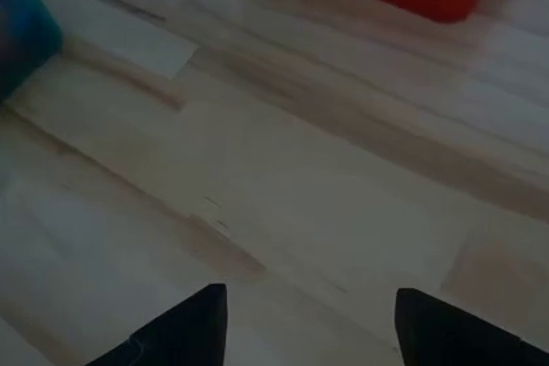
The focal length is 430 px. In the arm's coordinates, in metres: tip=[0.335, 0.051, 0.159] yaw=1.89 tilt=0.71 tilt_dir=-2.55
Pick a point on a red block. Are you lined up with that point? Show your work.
Red block: at (446, 9)
Going straight down, the gripper lands at: (355, 341)
Error right in the image ≈ 0.083 m
Error up in the image ≈ 0.245 m
Image right, in the arm's axes = (cos(yaw), sin(yaw)) = (cos(1.89), sin(1.89)) = (-0.314, 0.949)
Image up, in the arm's axes = (-sin(yaw), cos(yaw)) = (-0.949, -0.314)
Move = error right × image right + error up × image up = 0.083 × (-0.314, 0.949) + 0.245 × (-0.949, -0.314) = (-0.259, 0.002) m
New position = tip + move = (0.335, 0.051) + (-0.259, 0.002) = (0.076, 0.053) m
Distance to move = √((-0.259)² + 0.002²) = 0.259 m
Lined up (within 0.02 m)? 0.259 ≥ 0.02, so no
